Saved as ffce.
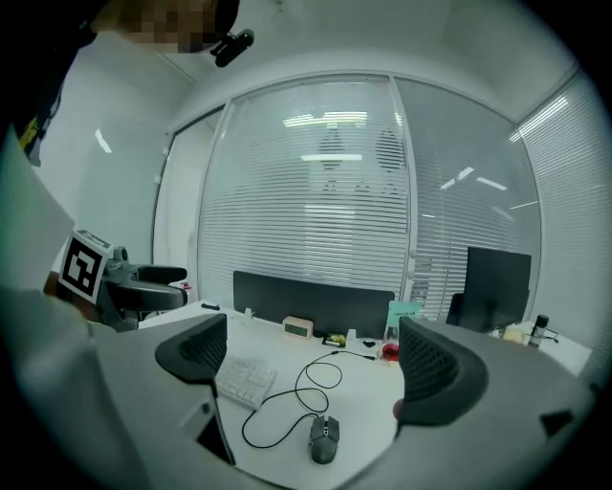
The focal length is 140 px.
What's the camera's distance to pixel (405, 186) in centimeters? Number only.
61.0
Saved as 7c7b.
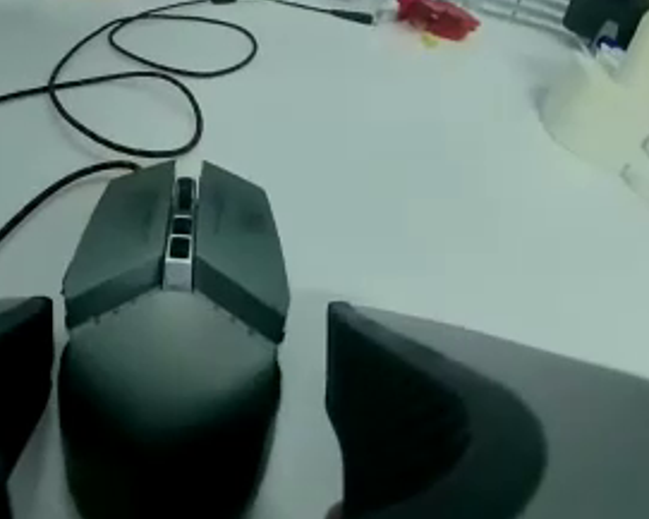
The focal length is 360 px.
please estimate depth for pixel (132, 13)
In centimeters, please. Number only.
24.8
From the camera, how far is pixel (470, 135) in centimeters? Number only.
25.8
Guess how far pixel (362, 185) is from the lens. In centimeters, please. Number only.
19.7
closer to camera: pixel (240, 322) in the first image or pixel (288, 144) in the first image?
pixel (240, 322) in the first image
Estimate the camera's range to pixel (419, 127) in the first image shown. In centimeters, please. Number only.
57.9
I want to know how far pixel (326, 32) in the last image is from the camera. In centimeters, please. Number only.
30.8
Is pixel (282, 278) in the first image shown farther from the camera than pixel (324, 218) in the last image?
yes
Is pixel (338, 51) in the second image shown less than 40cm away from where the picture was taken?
yes
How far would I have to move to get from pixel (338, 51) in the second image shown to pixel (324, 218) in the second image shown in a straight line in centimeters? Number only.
19.2
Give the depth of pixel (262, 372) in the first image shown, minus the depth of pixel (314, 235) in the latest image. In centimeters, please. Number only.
18.7
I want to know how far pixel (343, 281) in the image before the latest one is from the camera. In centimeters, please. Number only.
67.0
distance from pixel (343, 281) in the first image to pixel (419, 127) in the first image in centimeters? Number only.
98.7
